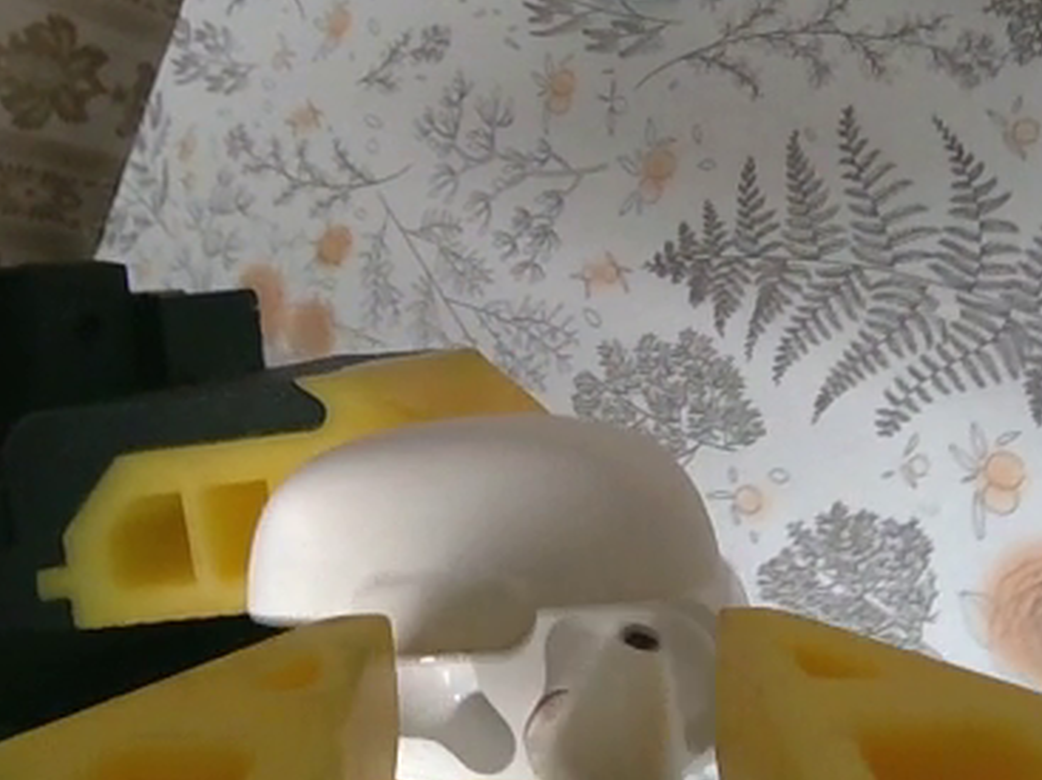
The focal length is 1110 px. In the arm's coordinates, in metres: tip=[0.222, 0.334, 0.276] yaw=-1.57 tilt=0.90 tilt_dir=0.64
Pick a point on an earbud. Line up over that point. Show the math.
Earbud: at (620, 710)
Spot straight below the gripper: (574, 658)
Gap right in the picture ≈ 0.005 m
Gap up in the picture ≈ -0.004 m
Picture right, in the arm's axes = (cos(yaw), sin(yaw)) = (cos(-1.57), sin(-1.57)) = (0.001, -1.000)
Picture up, in the arm's axes = (-sin(yaw), cos(yaw)) = (1.000, 0.001)
Move = gap right * picture right + gap up * picture up = 0.005 * (0.001, -1.000) + (-0.004) * (1.000, 0.001) = (-0.004, -0.005) m
New position = tip + move = (0.222, 0.334) + (-0.004, -0.005) = (0.218, 0.329) m
Length of the move = sqrt((-0.004)^2 + (-0.005)^2) = 0.006 m
Lined up already (within 0.02 m)? 0.006 < 0.02, so yes
